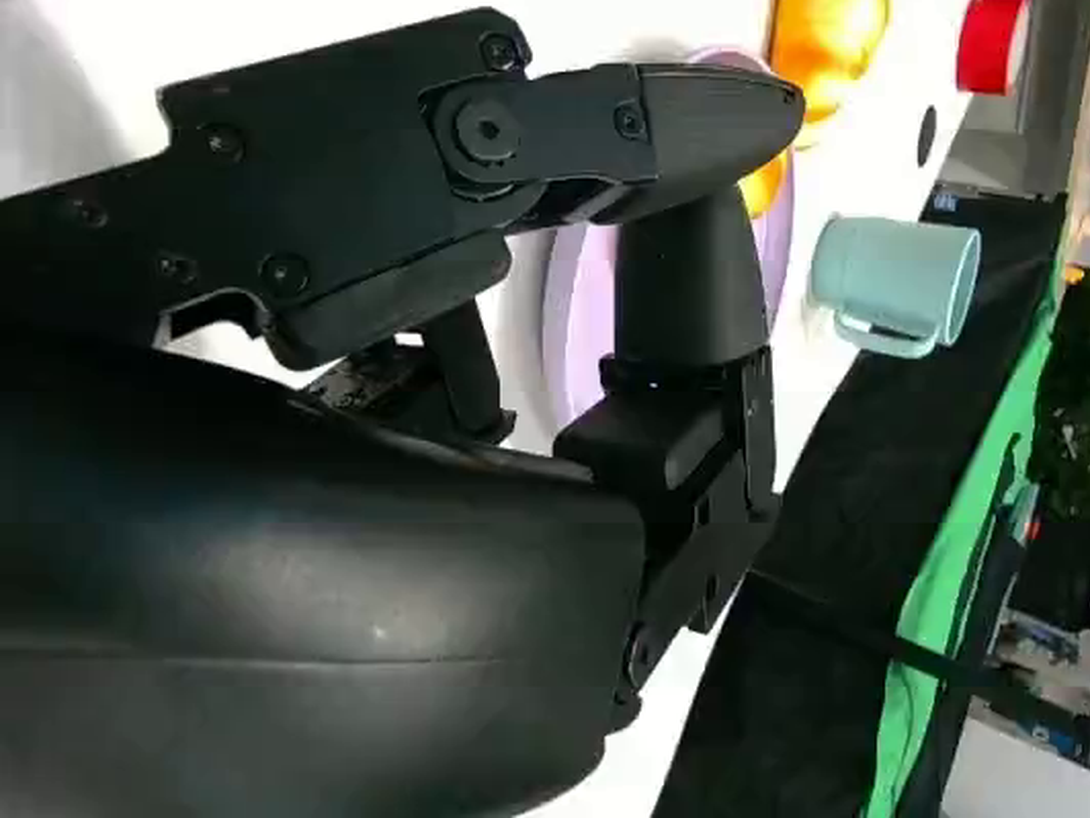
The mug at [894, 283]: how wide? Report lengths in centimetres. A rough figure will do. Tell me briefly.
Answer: The width of the mug at [894, 283] is 12 centimetres.
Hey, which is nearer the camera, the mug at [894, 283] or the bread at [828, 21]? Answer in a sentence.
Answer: Comparing the mug at [894, 283] with the bread at [828, 21], the nearer to the camera is the bread.
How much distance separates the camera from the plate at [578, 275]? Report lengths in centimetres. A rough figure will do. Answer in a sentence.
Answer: The camera is separated from the plate at [578, 275] by 27 centimetres.
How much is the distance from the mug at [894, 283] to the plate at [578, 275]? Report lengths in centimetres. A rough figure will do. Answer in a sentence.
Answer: The segment joining the mug at [894, 283] and the plate at [578, 275] has a length of 31 centimetres.
